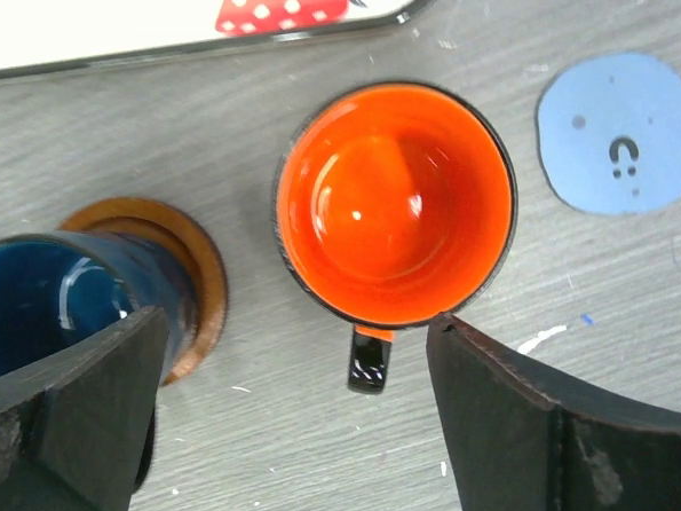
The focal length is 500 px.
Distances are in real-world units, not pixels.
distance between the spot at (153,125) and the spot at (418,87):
16.2cm.
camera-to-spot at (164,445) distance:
28.4cm.
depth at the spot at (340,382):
28.1cm.
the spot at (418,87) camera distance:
17.5cm.
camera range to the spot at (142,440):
12.8cm.
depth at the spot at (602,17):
26.6cm.
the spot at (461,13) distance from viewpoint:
26.5cm.
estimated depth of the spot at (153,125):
26.9cm.
